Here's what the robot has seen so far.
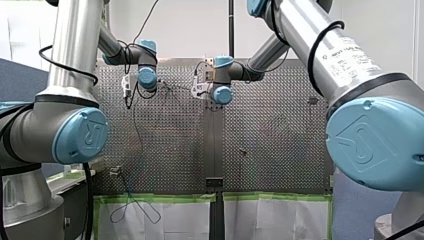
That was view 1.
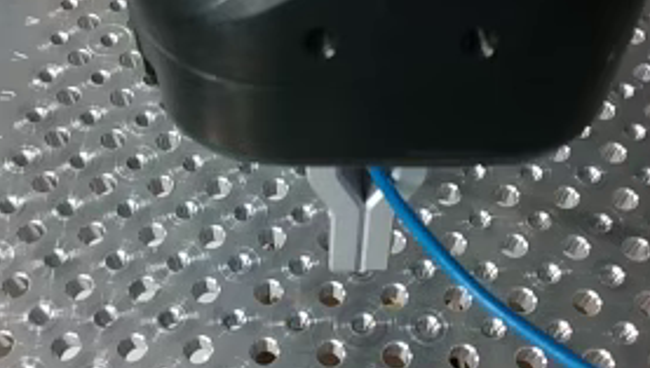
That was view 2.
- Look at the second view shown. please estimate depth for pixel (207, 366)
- 21.1 cm
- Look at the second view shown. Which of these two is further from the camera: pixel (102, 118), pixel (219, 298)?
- pixel (102, 118)
